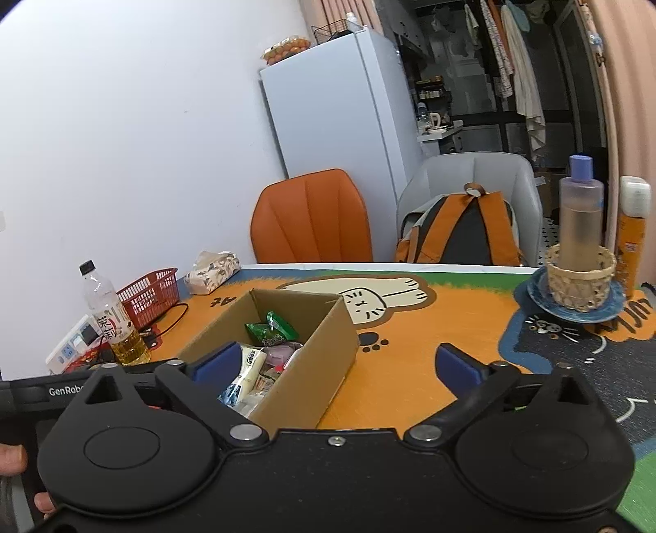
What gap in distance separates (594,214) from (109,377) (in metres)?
0.450

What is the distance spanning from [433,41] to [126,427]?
143.76 inches

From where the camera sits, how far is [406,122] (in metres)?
1.219

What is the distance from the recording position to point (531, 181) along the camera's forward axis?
68.9 centimetres

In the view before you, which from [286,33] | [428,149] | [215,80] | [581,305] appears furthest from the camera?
[428,149]

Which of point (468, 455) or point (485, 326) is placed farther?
point (485, 326)

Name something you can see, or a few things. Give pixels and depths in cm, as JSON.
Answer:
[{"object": "blue plate", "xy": [565, 312], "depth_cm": 31.6}, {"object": "fridge", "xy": [328, 109], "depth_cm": 112.0}]

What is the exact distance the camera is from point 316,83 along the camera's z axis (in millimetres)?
1078

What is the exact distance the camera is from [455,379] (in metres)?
0.107

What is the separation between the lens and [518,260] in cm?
66.0

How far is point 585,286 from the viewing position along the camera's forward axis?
29.7 cm

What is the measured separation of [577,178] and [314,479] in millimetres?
417

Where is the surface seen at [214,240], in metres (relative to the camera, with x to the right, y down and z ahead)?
(-0.450, -0.109, 1.068)

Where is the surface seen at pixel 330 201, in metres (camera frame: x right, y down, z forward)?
(-0.025, -0.271, 1.195)

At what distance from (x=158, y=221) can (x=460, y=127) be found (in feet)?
9.084

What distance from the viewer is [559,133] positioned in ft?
7.415

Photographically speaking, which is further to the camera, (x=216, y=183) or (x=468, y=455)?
(x=216, y=183)

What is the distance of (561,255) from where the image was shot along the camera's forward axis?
13.33 inches
